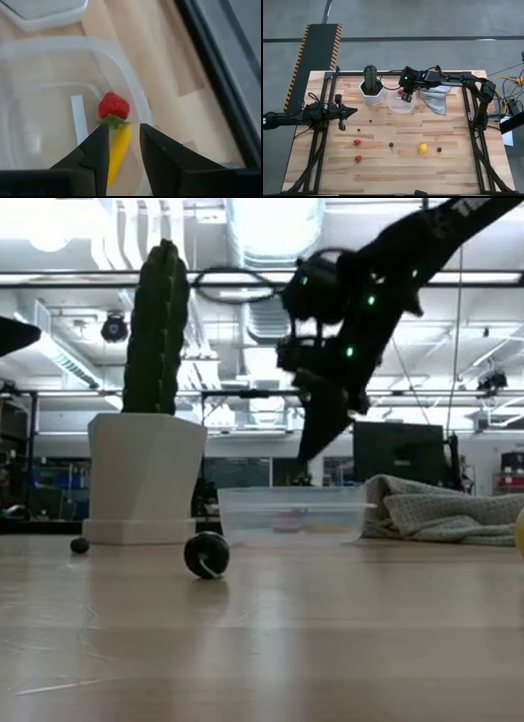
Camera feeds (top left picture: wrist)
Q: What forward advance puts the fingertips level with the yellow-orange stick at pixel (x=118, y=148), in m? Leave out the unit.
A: 0.050
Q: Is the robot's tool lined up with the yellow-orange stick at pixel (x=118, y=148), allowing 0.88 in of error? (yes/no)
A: no
